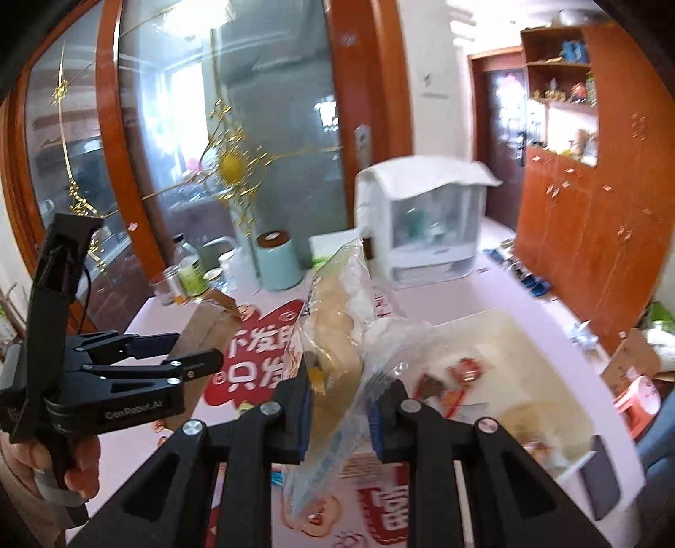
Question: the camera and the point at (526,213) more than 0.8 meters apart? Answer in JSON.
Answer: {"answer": true}

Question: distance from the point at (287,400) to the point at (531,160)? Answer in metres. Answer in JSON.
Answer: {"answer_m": 2.297}

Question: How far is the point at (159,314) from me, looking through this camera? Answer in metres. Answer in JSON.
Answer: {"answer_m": 0.631}

